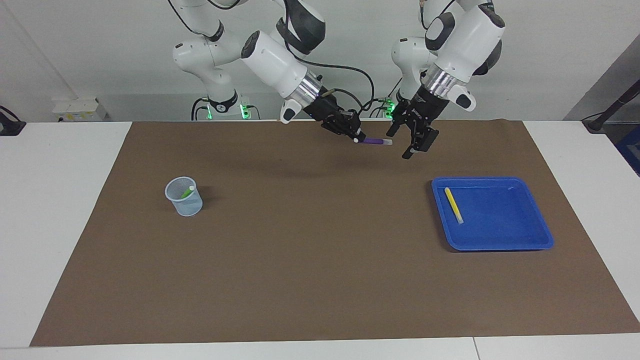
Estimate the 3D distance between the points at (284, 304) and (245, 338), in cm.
12.5
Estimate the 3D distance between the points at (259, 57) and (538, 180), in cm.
104.3
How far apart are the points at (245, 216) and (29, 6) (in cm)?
151.5
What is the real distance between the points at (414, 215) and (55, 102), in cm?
215.8
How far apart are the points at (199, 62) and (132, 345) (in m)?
0.899
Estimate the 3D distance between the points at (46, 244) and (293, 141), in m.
0.833
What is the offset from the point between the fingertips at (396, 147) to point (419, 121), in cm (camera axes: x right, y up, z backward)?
3.5, 5.4, 7.6
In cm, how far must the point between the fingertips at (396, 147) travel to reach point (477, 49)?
28.4
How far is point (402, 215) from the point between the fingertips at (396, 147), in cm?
29.1
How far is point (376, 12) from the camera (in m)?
1.534
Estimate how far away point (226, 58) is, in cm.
113.6
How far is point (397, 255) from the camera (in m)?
0.920
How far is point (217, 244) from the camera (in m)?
0.929
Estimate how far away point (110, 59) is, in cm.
166.4
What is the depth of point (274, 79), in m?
0.658
